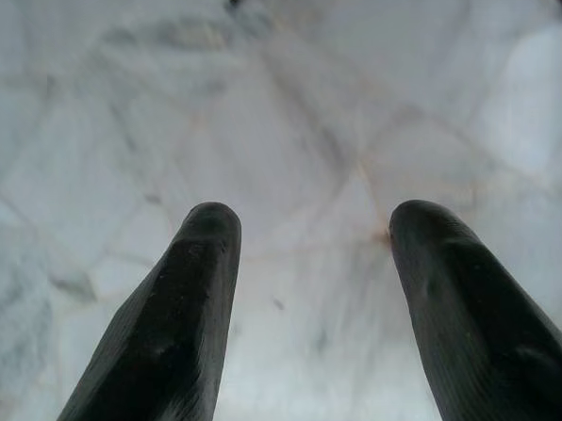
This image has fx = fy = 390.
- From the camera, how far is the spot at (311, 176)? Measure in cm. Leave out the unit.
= 71.2
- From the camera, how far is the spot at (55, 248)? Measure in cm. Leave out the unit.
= 82.7
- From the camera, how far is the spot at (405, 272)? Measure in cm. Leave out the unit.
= 9.3
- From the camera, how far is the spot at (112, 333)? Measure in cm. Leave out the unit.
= 5.9
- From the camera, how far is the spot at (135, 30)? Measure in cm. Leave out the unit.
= 84.2
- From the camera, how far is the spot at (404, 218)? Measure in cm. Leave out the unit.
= 9.5
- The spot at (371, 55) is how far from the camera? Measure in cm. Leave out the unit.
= 77.5
